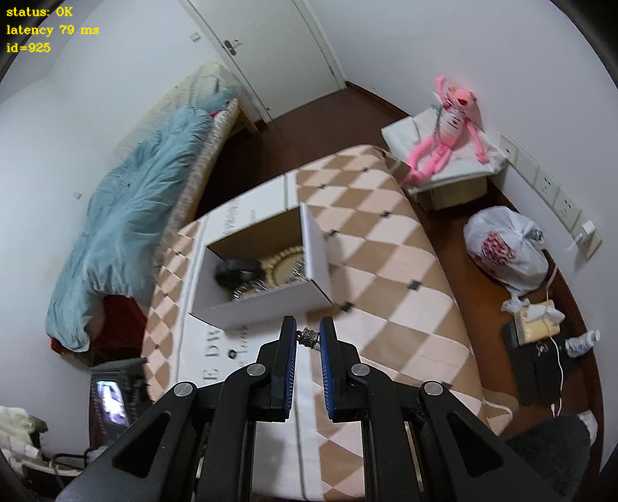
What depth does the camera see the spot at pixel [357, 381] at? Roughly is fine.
about 7 cm
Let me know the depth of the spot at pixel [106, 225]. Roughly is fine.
about 54 cm
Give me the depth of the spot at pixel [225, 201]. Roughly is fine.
about 155 cm
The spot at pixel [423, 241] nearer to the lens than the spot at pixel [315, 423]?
no
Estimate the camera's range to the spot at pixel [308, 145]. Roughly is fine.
about 151 cm
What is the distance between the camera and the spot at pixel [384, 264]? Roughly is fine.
about 29 cm
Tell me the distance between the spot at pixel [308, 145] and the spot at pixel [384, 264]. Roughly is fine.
about 147 cm
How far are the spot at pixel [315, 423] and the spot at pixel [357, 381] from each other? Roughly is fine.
about 20 cm
